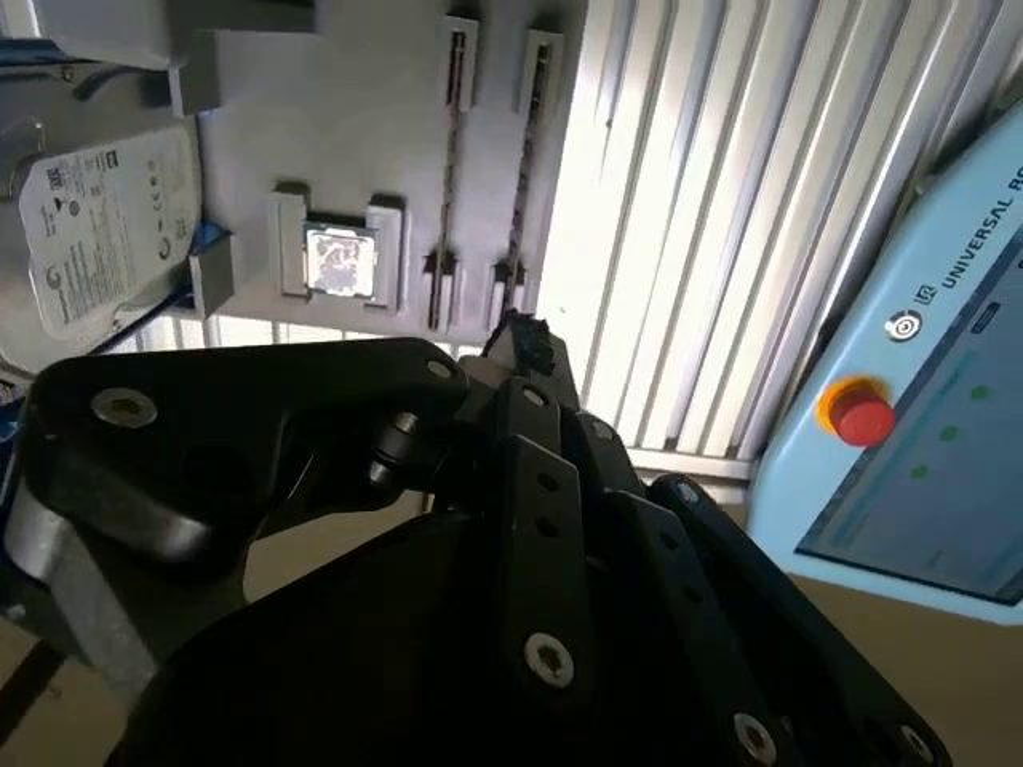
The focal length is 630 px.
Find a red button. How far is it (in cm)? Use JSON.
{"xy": [860, 416], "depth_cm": 32.1}
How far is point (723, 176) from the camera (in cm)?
31.3
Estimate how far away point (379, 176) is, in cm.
30.7
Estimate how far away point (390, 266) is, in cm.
32.1
